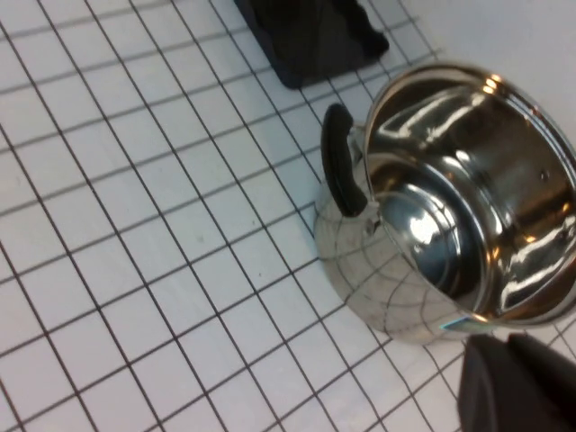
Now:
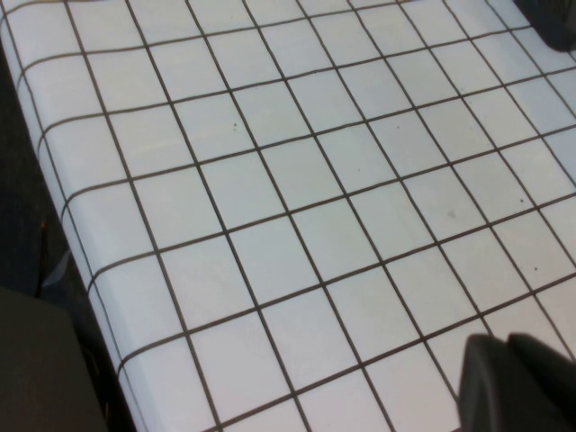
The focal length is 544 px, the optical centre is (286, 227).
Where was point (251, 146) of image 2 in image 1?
[33, 195]
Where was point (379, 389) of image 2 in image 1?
[140, 375]
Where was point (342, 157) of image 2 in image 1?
[112, 198]
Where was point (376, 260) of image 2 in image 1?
[140, 279]
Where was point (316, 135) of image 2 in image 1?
[90, 180]
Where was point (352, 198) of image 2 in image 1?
[121, 231]
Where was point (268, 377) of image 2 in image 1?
[54, 379]
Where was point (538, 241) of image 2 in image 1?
[263, 249]
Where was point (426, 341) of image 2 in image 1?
[176, 335]
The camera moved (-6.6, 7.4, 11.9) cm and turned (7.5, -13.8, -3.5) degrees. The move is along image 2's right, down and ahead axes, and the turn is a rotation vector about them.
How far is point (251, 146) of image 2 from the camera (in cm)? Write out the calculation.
Same point in image 1: (33, 195)
Lens distortion: small
Corrected for the turn = (33, 195) rotated by (-7.5, 13.8, 3.5) degrees = (179, 256)
Shift in y = 256 - 146 = 110 px
Pixels from centre = 256 - 227 = 29 px
Depth = (focal length × move down - pixels from centre × move ahead) / shift = (544 × 7.4 - 29 × 11.9) / 110 = (4025.6 - 345.1) / 110 = 3680.5 / 110 = 33.5 cm
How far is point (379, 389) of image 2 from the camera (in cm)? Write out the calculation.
Same point in image 1: (140, 375)
Lens distortion: small
Corrected for the turn = (140, 375) rotated by (-7.5, 13.8, 3.5) degrees = (260, 442)
Shift in x = 260 - 379 = -119 px
Pixels from centre = 260 - 286 = -26 px
Depth = (focal length × move right - pixels from centre × move ahead) / shift = (544 × (-6.6) - (-26) × 11.9) / (-119) = (-3590.4 - (-309.4)) / (-119) = -3281 / (-119) = 27.6 cm
